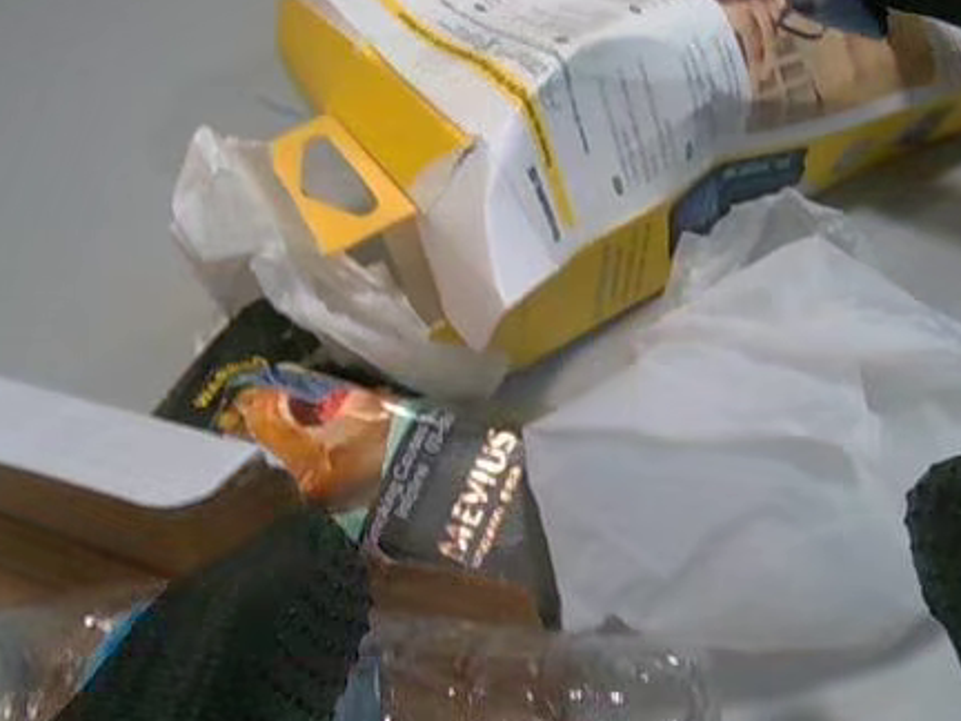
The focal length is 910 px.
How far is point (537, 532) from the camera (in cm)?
15.8
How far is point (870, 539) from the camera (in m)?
0.158
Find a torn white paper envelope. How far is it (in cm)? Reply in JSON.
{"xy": [719, 490], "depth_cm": 15.4}
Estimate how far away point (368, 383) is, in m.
0.191
